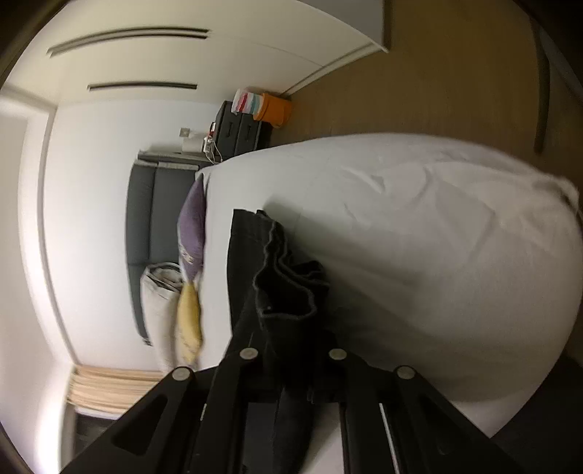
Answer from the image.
[request] Guess how far pixel (462, 301) is from the lens. [m]
[reply] 0.071 meters
[request] Next, the distance between pixel (445, 230) and pixel (462, 301). [m]
[reply] 0.031 meters
[request] Distance of pixel (445, 230) from the lens, in m?
[reply] 0.080 meters
